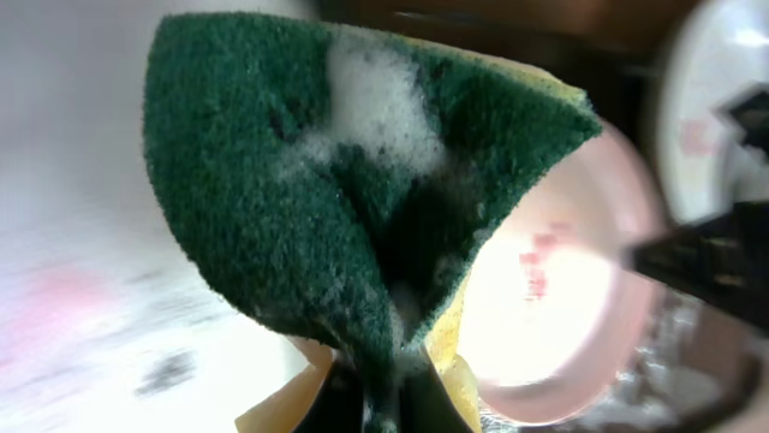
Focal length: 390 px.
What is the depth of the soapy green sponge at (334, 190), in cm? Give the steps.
Physical span ≈ 6.0 cm
Edge pixels: (278, 331), (396, 36)
Apparent span = √((396 − 278)² + (331 − 36)²) = 318 px
Distance = focal length × physical span / apparent span = 390 × 6.0 / 318 = 7.4 cm
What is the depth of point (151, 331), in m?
0.155
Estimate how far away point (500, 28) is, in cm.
23.4
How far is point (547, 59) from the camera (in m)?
0.249
